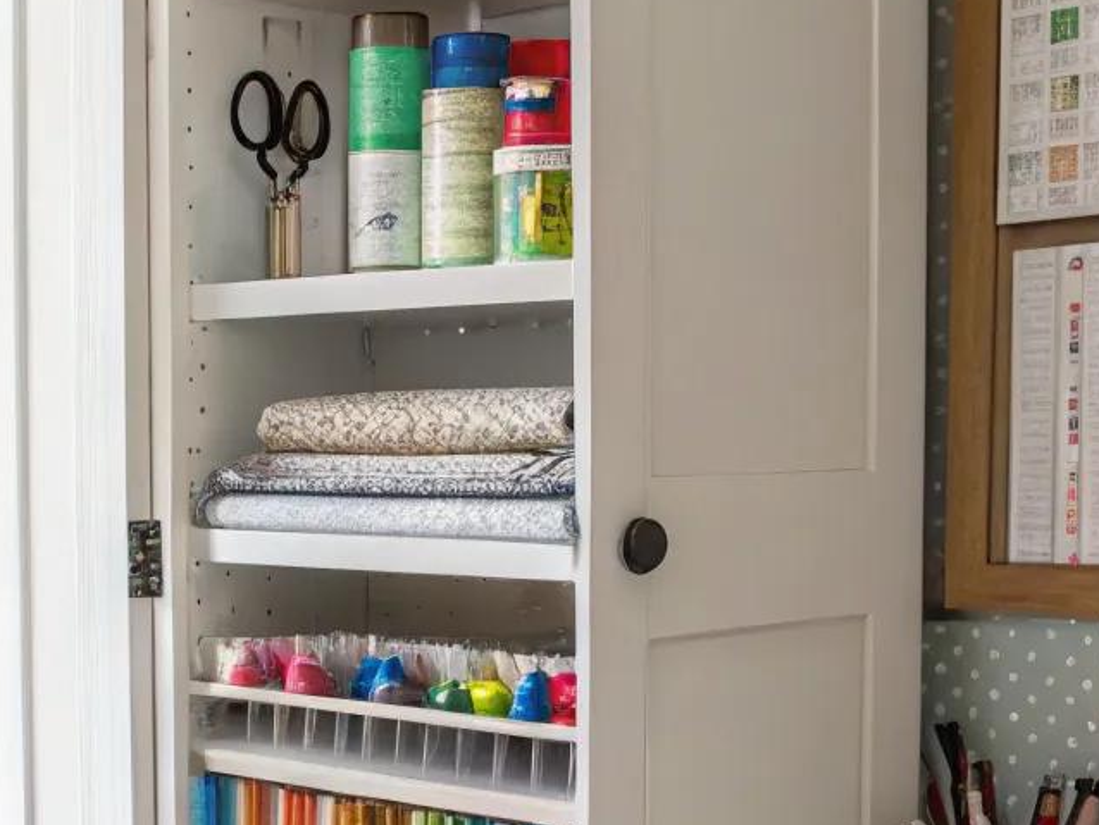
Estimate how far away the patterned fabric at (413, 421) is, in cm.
196.3
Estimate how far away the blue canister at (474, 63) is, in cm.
194.9
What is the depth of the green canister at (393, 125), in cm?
201.0
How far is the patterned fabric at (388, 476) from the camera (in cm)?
194.0
